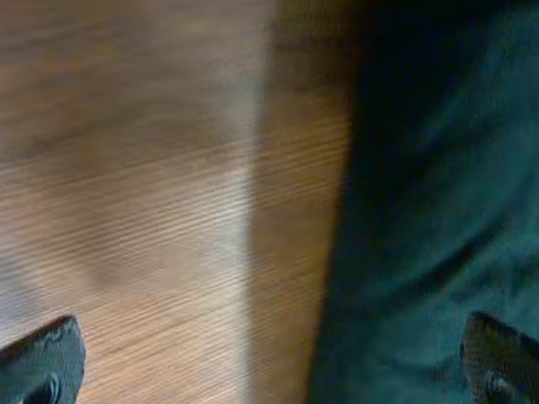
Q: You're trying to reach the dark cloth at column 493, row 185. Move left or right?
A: Right
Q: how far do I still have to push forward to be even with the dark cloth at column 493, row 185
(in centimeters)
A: 8.9 cm
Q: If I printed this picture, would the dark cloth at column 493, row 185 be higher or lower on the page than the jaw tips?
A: Higher
